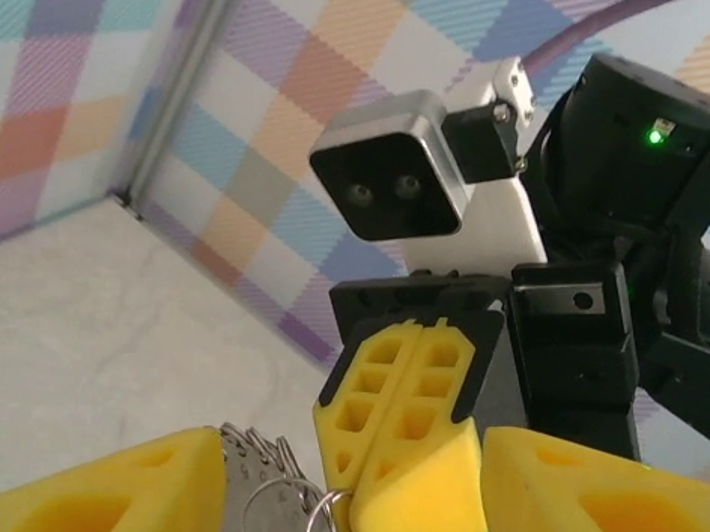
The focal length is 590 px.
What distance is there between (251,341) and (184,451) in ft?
2.300

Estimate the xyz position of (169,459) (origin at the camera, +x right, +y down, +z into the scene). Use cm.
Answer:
(-2.5, 2.6, 8.1)

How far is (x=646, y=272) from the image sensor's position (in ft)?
0.841

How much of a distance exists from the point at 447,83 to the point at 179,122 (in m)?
0.378

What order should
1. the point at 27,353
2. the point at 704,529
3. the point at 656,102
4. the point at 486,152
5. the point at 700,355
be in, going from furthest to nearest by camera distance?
the point at 27,353 > the point at 700,355 > the point at 656,102 > the point at 486,152 > the point at 704,529

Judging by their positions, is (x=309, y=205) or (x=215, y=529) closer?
(x=215, y=529)

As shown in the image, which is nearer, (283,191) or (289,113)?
(289,113)

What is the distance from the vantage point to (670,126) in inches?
8.54

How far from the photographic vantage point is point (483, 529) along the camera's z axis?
0.493 feet

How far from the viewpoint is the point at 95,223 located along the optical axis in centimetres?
76.9

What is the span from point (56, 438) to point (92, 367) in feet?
0.291

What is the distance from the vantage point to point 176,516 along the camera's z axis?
73 millimetres

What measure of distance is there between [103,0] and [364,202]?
51.2 centimetres

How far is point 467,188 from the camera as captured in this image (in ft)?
0.610

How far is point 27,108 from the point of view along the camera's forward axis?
58.2 cm

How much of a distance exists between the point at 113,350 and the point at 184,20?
402mm

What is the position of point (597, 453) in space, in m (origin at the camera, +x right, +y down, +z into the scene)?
(0.033, 0.025, 0.081)

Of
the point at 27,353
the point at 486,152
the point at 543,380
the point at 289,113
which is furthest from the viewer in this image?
the point at 289,113

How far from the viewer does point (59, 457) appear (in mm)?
539

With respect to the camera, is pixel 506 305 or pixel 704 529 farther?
pixel 506 305

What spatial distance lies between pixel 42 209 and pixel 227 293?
0.257 meters

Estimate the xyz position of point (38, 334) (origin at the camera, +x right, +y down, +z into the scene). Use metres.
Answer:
(-0.330, 0.071, 0.613)

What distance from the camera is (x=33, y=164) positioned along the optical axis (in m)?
0.653
